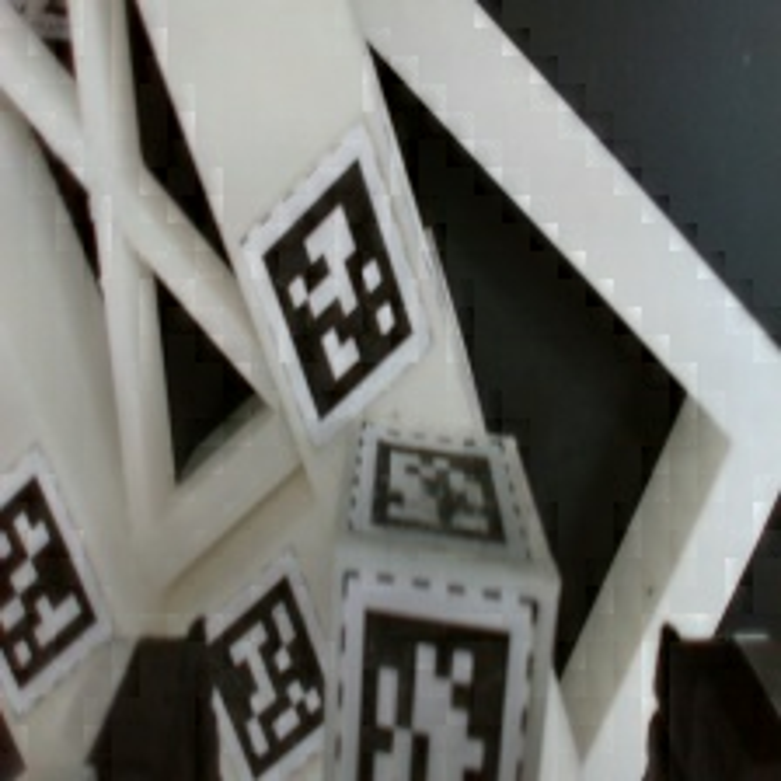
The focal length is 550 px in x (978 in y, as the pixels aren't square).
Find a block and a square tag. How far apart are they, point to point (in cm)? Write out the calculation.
Block: at (444, 590), depth ≈ 7.6 cm
Square tag: at (332, 280), depth ≈ 10.2 cm
Difference across the image ≈ 3.3 cm
Depth difference = 10.2 − 7.6 = 2.6 cm
Straight-line distance = √(difference across the image² + depth difference²) = √(3.3² + 2.6²) = 4.2 cm
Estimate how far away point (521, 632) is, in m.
0.077
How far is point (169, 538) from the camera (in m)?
0.120
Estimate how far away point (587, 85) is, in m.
0.185
